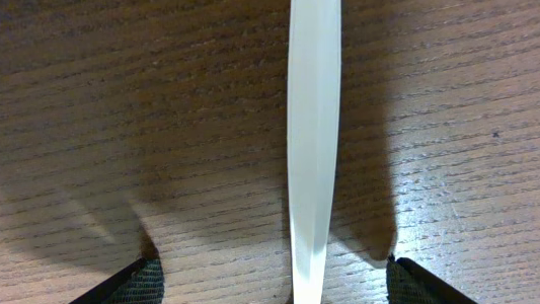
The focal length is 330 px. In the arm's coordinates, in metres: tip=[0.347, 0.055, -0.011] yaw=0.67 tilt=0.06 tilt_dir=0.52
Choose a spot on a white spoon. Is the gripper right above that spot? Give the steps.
White spoon: pixel (314, 38)
Spot straight below the gripper: (267, 268)
Offset right in the picture ~ 0.010 m
Offset up in the picture ~ 0.065 m
Picture right, in the arm's axes = (cos(yaw), sin(yaw)) = (cos(0.67), sin(0.67)) = (0.784, 0.621)
Picture up, in the arm's axes = (-sin(yaw), cos(yaw)) = (-0.621, 0.784)
Move = offset right * picture right + offset up * picture up = 0.010 * (0.784, 0.621) + 0.065 * (-0.621, 0.784) = (-0.033, 0.057) m
Goal = tip + move = (0.347, 0.055) + (-0.033, 0.057) = (0.314, 0.112) m
Distance to move = sqrt((-0.033)**2 + 0.057**2) = 0.066 m
Lined up (within 0.02 m)? 0.066 >= 0.02, so no
